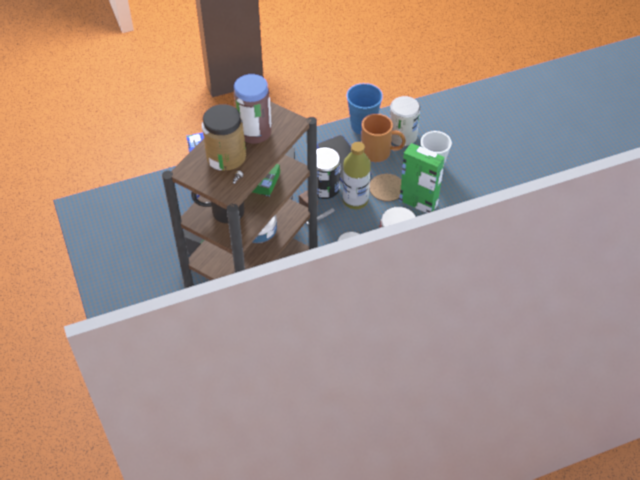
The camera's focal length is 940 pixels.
From where this photo was taken, how far away is the bottle @ x=356, y=177? Give it in meters.
Answer: 2.18
please estimate depth for the can @ x=328, y=173
Give it in meters.
Answer: 2.21
Looking from the camera, how much further away is pixel x=399, y=184 than pixel x=259, y=123? Give it in meters.
Answer: 0.55
Range to the cup @ x=363, y=104? Give it in meters.
Answer: 2.43
How far from the can @ x=328, y=173 is the cup @ x=363, y=104? Give it in meters.
Answer: 0.30
From this vantage point, how far off is the box @ x=421, y=178? Give it in meters.
Answer: 2.18
